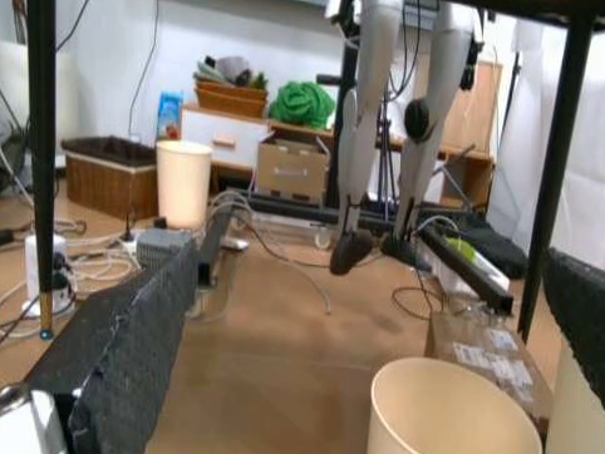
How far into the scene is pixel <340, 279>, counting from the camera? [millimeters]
In this image, the depth of pixel <340, 279> is roughly 1711 millimeters.
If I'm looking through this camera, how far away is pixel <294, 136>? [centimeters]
Pixel <294, 136> appears at a camera distance of 232.1 centimeters.
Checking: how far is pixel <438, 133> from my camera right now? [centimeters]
From where the picture was taken, pixel <438, 133> is about 121.8 centimeters away.
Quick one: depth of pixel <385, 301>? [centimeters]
Looking through the camera, pixel <385, 301> is about 156.9 centimeters away.
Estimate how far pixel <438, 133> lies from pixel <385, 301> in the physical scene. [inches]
From pixel <385, 301> to pixel <438, 133> it is 22.2 inches.
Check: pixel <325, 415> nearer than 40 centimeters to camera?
nope
